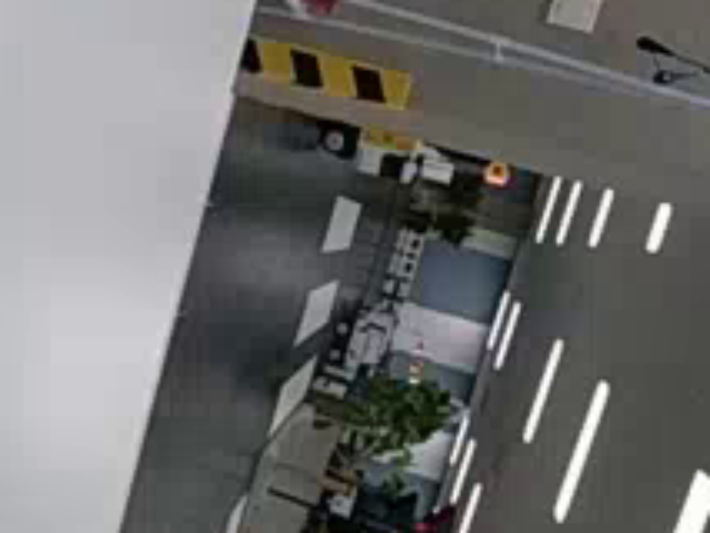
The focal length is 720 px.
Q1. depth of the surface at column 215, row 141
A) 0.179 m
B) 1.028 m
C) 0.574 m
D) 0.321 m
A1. C) 0.574 m

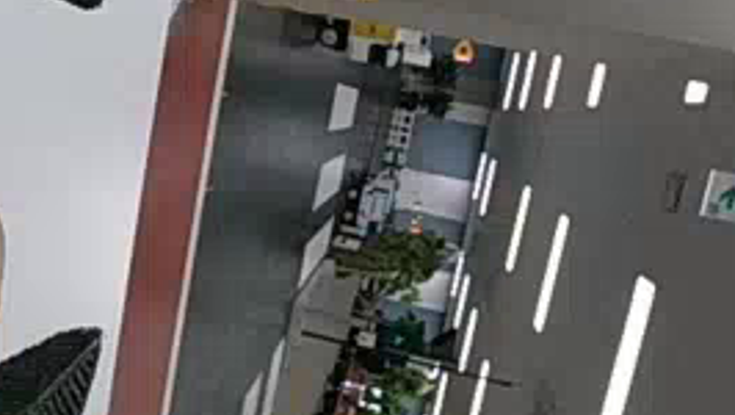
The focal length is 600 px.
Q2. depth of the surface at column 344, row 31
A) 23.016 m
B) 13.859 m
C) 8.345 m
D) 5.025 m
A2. D) 5.025 m

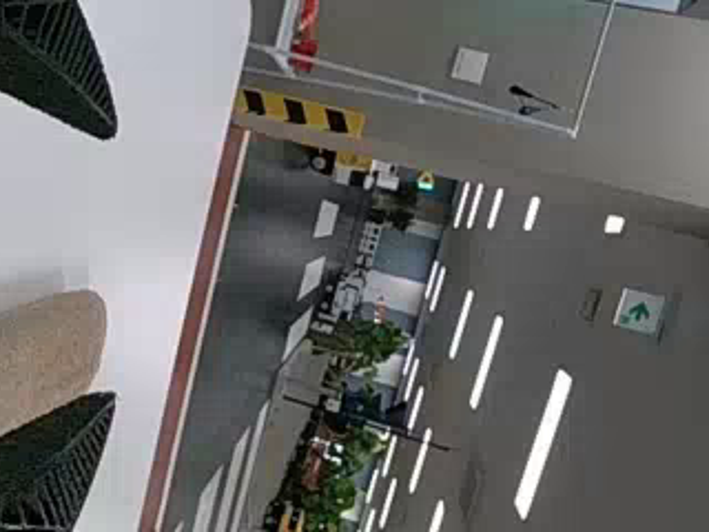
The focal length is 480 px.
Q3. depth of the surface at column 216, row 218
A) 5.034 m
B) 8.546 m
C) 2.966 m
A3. C) 2.966 m

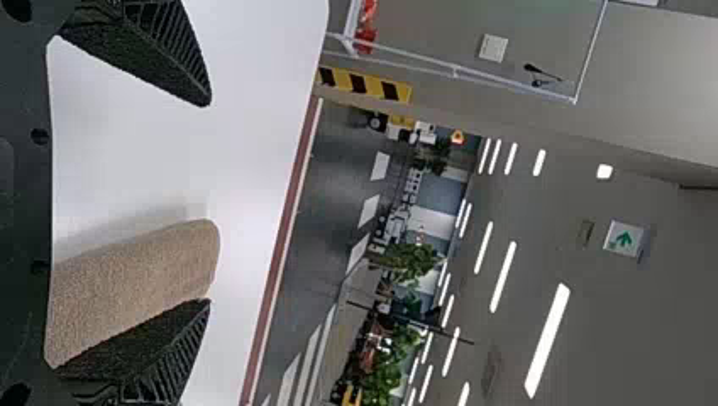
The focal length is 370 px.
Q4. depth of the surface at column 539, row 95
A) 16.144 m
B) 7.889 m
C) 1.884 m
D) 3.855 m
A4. C) 1.884 m

